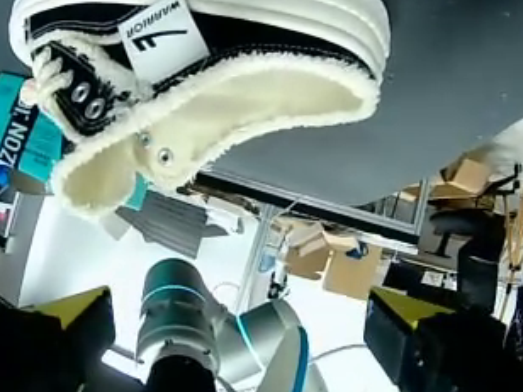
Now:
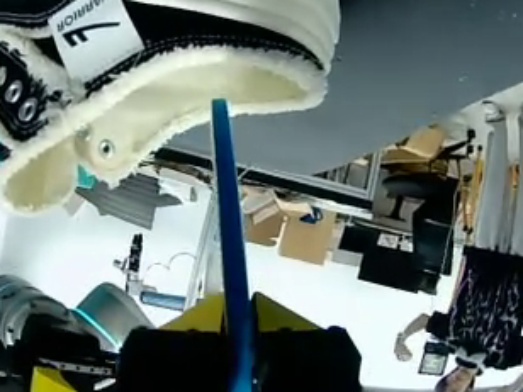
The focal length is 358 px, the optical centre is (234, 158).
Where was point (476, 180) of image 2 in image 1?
[522, 216]
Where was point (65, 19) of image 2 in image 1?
[134, 26]
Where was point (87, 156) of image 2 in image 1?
[146, 164]
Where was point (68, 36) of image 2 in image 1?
[137, 42]
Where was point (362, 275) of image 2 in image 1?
hidden
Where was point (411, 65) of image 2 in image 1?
[457, 82]
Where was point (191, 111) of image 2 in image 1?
[248, 123]
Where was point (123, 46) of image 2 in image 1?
[190, 52]
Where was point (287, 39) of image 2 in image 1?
[343, 50]
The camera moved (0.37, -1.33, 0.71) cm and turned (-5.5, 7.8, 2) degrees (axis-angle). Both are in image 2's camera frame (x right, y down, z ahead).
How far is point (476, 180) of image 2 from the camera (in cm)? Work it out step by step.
Same point in image 1: (522, 216)
Lens distortion: too large to triangulate
Depth by eye ≈ 234.5 cm
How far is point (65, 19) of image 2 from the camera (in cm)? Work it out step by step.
Same point in image 1: (134, 26)
Lens distortion: too large to triangulate
Depth by eye ≈ 12.7 cm
